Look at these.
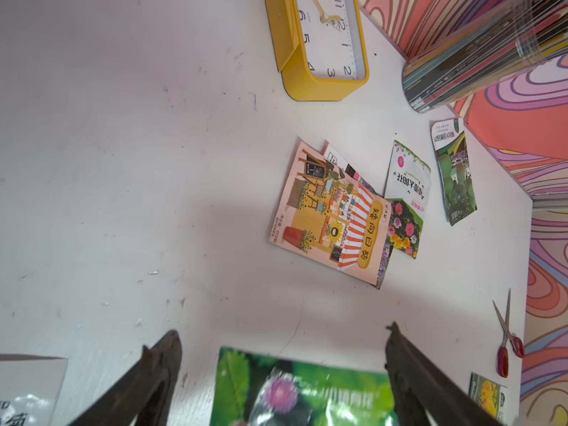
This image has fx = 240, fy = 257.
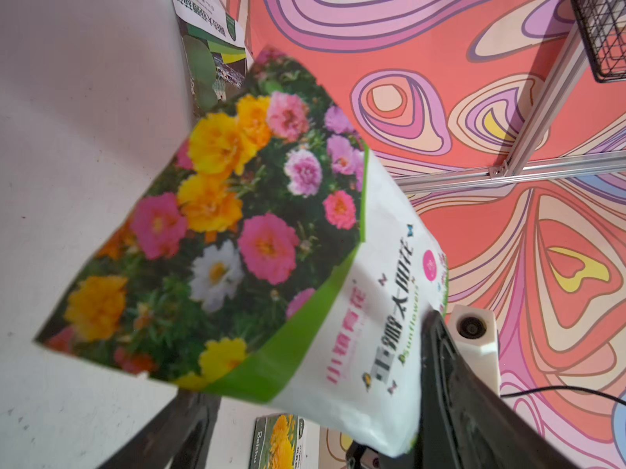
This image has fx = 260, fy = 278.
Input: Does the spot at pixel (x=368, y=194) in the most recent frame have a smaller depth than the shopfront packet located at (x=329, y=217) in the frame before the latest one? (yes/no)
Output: yes
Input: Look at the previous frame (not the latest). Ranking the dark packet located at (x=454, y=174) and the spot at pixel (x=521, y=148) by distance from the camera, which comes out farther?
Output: the spot at pixel (x=521, y=148)
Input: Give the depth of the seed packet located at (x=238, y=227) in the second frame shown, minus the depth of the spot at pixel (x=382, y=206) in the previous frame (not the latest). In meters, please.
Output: -0.266 m
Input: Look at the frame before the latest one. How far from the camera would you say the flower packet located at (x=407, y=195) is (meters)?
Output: 0.378 m
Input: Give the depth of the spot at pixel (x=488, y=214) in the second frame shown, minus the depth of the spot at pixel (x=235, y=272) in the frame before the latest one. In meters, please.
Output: 0.368 m
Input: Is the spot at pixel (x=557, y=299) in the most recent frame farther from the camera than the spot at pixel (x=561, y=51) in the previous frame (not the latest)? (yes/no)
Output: yes
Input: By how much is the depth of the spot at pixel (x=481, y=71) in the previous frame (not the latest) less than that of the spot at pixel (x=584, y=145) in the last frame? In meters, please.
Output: 0.217 m
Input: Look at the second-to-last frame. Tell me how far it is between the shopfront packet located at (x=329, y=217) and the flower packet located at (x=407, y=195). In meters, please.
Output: 0.164 m
